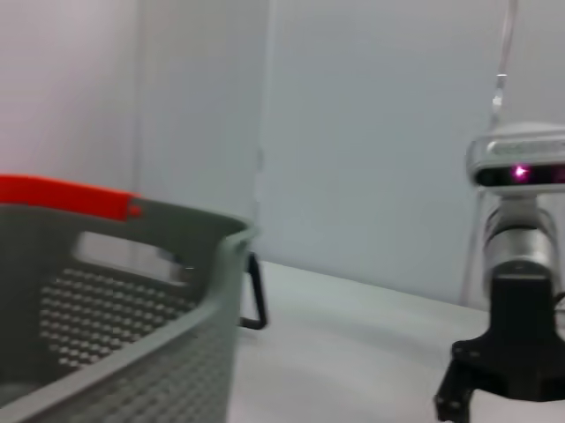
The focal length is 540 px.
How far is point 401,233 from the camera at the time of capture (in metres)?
0.92

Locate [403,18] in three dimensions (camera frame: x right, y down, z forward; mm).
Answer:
(202, -317, 869)

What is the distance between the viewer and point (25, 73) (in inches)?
19.22

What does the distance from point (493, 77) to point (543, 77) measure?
6.8cm

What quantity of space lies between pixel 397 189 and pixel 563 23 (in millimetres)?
342

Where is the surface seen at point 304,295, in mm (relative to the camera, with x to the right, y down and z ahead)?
(43, 127, 846)

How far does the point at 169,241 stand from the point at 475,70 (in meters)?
0.63

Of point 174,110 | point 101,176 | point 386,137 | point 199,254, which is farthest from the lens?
point 386,137

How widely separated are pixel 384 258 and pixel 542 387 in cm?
55.9

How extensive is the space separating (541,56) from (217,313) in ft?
2.31

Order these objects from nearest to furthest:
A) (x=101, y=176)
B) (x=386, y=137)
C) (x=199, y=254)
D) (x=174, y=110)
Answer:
(x=199, y=254) → (x=101, y=176) → (x=174, y=110) → (x=386, y=137)

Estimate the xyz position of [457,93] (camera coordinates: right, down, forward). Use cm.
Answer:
(28.6, -19.2, 85.6)

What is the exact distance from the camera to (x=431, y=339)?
28.47 inches

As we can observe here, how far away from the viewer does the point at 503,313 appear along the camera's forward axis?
411 mm

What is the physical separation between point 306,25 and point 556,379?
28.15 inches

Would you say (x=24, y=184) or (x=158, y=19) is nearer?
(x=24, y=184)

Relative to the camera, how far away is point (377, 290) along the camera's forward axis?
3.003 ft

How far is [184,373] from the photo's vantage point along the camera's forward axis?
29.8 centimetres

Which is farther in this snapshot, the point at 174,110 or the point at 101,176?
the point at 174,110

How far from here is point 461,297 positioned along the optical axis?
0.90 metres

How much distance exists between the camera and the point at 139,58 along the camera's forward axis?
0.62 m

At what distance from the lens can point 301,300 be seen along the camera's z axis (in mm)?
826
